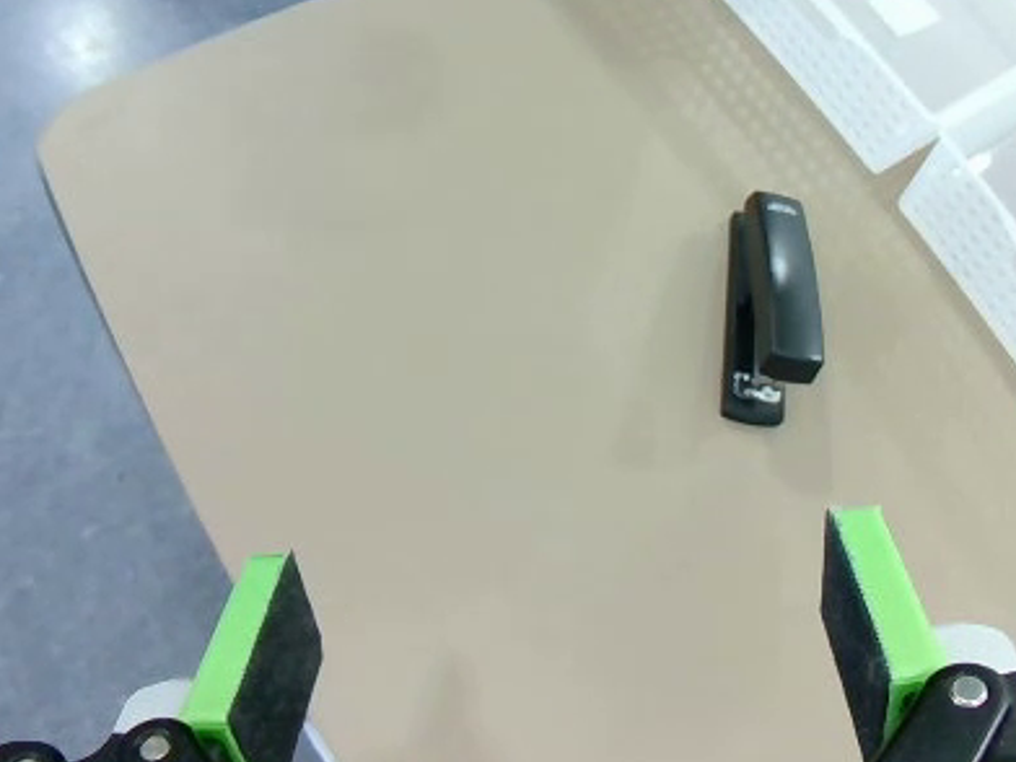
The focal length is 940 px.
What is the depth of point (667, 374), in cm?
46.4
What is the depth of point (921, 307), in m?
0.50
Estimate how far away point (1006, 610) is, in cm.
42.9
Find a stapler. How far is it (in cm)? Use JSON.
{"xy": [778, 304], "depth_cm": 42.8}
